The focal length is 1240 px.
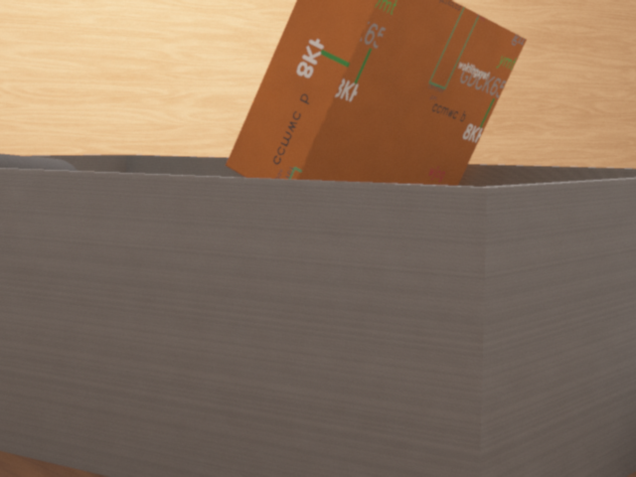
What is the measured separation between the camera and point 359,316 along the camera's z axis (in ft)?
1.928

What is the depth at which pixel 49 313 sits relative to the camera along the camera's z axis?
0.710 m

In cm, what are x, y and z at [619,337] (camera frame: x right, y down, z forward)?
(16.7, 5.5, 68.6)

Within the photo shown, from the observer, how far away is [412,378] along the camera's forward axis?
0.573 metres

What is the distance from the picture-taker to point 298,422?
612mm

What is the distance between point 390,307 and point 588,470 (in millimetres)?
166

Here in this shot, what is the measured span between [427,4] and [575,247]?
0.268 metres

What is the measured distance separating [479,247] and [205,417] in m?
0.187

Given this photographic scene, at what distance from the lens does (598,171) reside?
3.049 ft

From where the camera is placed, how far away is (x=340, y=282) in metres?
0.593

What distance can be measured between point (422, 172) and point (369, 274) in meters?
0.357

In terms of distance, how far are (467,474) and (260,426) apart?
11.8 cm

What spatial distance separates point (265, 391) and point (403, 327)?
0.090 m

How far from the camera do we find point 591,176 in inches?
36.72

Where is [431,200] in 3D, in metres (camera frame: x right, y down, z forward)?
(0.052, -0.017, 0.561)

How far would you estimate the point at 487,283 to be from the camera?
55.1cm

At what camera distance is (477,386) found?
553 mm

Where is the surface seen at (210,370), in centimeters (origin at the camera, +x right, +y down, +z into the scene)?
(-5.6, 6.9, 64.3)
